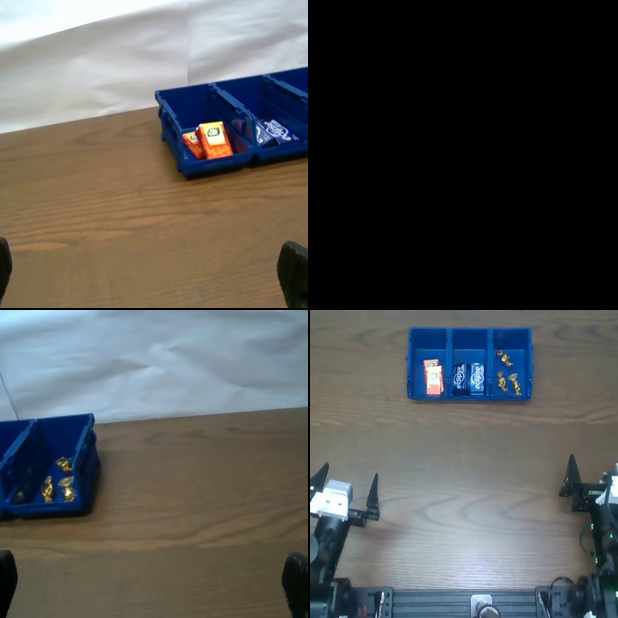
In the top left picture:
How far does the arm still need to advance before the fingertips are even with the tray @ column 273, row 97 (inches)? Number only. 15.7
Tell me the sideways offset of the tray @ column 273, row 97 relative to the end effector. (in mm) right: 199
